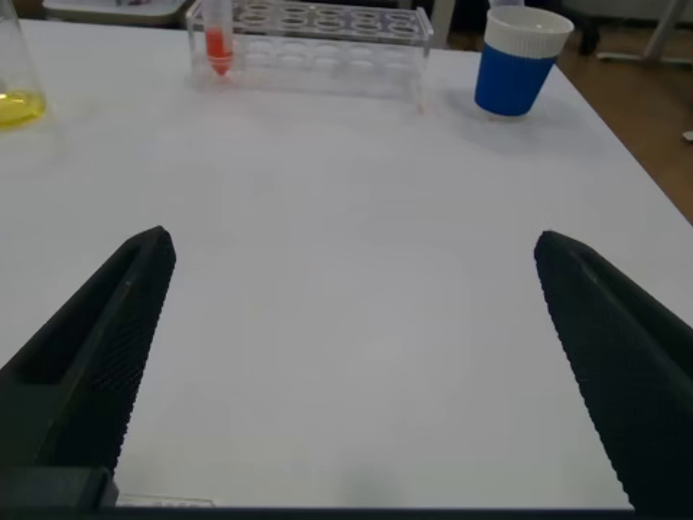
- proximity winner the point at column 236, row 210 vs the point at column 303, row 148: The point at column 236, row 210.
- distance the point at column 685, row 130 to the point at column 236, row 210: 2536 millimeters.
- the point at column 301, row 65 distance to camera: 541 millimeters.
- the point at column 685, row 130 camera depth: 2219 millimeters.
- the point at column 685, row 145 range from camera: 2110 millimeters.
